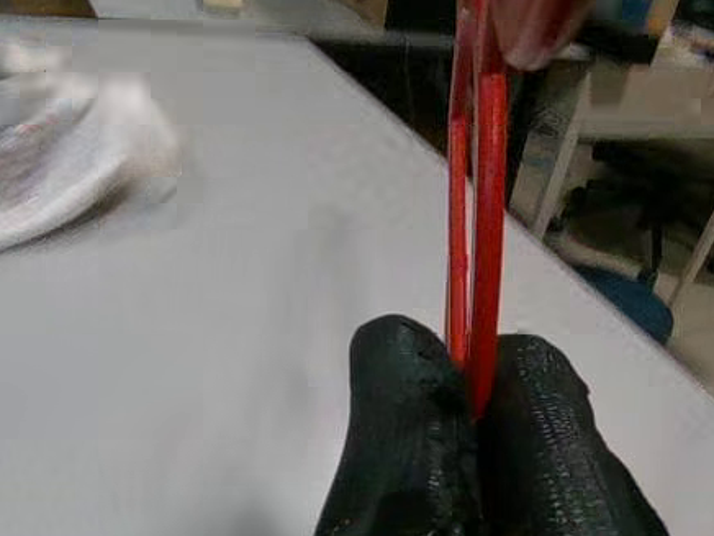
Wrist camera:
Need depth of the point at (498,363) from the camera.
8.2cm
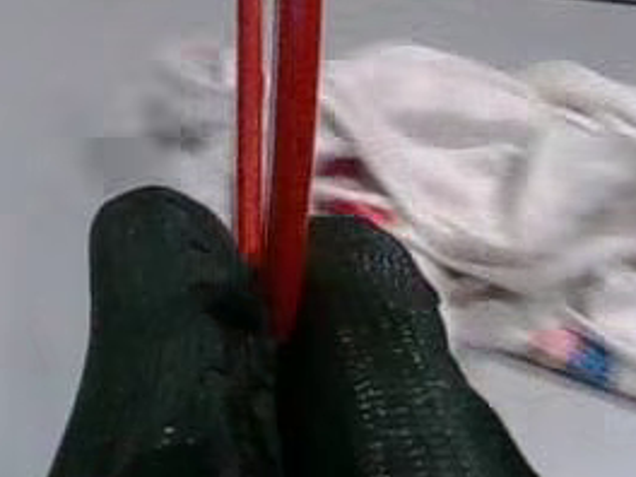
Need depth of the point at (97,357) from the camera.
7.2cm
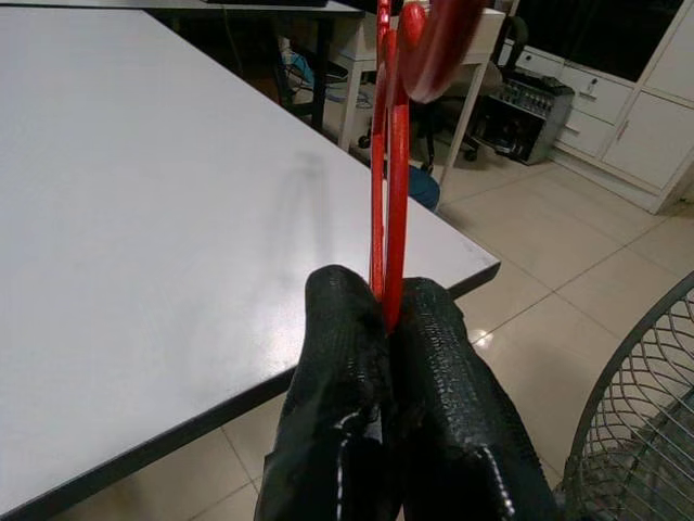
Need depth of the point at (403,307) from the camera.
8.2cm
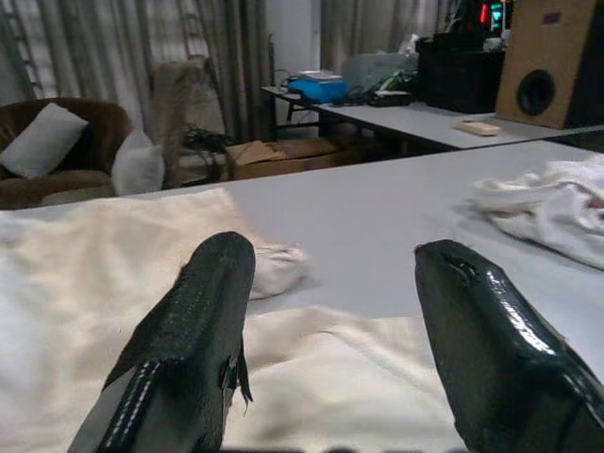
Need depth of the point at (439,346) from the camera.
8.9cm
